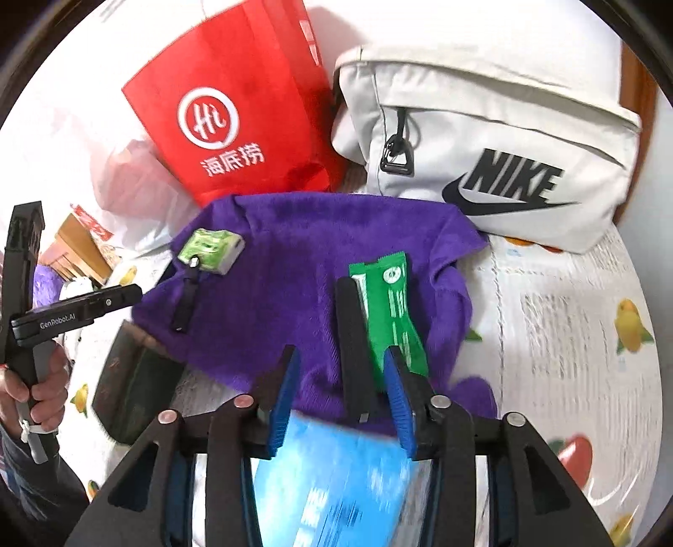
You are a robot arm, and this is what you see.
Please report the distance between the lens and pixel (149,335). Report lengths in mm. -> 193 mm
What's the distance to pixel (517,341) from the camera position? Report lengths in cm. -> 17.6 cm
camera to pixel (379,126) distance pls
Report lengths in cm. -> 21.2 cm
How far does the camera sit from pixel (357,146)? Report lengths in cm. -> 25.2 cm
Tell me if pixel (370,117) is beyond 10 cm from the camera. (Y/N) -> Y
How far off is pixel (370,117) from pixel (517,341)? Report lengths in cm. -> 24.2 cm
